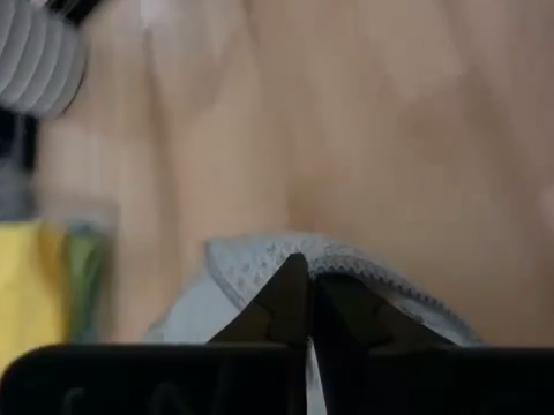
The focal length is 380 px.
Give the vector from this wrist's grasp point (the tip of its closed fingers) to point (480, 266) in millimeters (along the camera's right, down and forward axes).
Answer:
(95, 10, 82)

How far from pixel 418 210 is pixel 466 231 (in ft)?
0.093

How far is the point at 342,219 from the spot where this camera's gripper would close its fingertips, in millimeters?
137

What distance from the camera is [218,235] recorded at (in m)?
0.301

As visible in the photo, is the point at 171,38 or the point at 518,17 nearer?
the point at 518,17

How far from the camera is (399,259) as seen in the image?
0.216m

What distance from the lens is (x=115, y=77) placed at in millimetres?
443

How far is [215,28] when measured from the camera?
0.354m

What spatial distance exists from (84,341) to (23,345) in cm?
5.2

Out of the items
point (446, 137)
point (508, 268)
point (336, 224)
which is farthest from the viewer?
point (336, 224)

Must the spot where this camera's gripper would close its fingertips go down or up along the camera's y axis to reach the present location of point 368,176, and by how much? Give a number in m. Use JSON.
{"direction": "up", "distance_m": 0.040}

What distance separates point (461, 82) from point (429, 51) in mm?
31

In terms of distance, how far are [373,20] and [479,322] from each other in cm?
20.3

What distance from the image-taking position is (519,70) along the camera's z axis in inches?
7.82

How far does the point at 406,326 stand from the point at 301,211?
0.197m

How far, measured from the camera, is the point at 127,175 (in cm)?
39.2

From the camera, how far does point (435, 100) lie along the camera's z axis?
22.2cm

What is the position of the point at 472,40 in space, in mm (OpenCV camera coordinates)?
(114, -97, 216)

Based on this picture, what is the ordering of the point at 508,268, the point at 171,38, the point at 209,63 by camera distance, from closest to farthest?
the point at 508,268, the point at 209,63, the point at 171,38

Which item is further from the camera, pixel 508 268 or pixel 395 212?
pixel 395 212

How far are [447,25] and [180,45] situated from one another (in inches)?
10.23

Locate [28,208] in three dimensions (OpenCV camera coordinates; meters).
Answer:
(-0.345, 0.001, 0.516)

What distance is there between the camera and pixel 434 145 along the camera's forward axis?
0.217 meters

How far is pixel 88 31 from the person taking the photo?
0.510 metres

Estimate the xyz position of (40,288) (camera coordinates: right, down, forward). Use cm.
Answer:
(-21.7, 7.5, 34.1)

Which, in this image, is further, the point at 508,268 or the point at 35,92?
the point at 35,92

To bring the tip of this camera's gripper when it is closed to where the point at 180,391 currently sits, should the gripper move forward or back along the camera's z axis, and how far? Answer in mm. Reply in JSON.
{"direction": "back", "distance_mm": 75}
